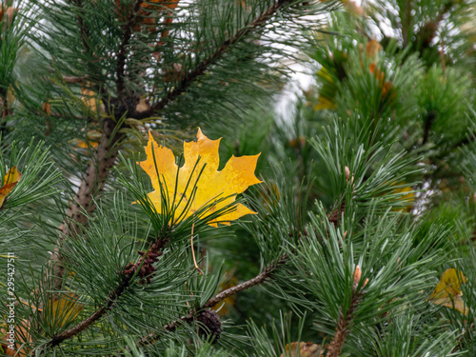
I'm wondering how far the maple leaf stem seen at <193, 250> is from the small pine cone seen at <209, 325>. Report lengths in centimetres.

10.4 centimetres.

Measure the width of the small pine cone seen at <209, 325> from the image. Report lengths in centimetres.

2.6 centimetres.

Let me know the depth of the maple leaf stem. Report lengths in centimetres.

66.9 centimetres.

